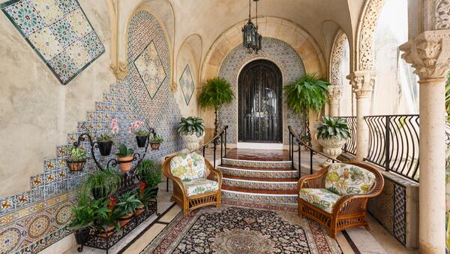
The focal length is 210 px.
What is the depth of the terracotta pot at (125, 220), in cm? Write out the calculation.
Edges: (118, 221), (133, 215)
Real size ≈ 20.6 cm
Apparent size = √((133 − 118)² + (221 − 215)²) = 16 px
Depth = focal length × real size ÷ apparent size = 210 × 20.6 ÷ 16 = 270.4 cm
